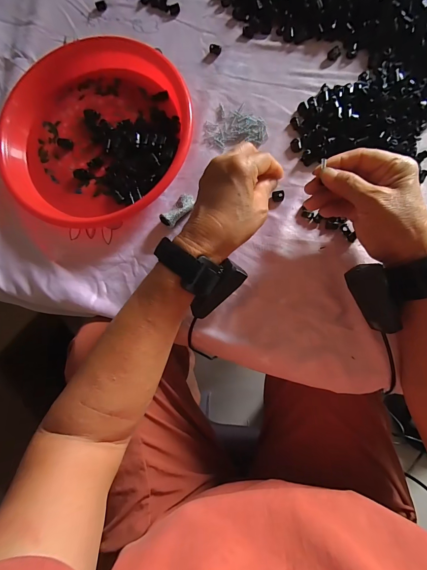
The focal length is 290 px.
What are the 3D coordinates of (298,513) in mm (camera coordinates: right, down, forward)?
(74, 199, 245)

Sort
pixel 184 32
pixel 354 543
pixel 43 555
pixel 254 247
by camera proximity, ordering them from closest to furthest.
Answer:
pixel 43 555
pixel 354 543
pixel 254 247
pixel 184 32

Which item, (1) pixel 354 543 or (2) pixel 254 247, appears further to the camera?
(2) pixel 254 247

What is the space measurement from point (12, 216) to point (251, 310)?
334 mm

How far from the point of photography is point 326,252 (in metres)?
0.334

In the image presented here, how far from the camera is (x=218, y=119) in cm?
37.7

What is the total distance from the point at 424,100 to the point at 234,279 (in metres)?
0.309

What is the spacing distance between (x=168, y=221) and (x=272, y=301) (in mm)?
157

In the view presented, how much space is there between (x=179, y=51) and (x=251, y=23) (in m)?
0.103

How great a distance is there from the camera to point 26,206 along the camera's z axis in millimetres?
371

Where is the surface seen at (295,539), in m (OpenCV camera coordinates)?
(0.068, 0.210, 0.232)

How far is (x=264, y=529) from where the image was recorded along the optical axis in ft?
0.804

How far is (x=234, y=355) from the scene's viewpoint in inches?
13.18

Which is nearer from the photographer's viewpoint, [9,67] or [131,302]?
[131,302]

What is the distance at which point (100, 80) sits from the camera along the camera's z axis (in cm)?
40.8

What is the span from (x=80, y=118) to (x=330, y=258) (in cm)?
37.6

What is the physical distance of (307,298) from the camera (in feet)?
1.071

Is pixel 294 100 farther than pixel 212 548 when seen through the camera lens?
Yes

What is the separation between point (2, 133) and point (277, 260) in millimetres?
388

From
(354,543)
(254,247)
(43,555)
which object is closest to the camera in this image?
(43,555)

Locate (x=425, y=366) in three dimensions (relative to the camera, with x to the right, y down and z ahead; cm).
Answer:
(20.5, 7.9, 26.9)

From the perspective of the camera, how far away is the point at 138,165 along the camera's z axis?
371mm

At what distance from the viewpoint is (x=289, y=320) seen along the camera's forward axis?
326mm
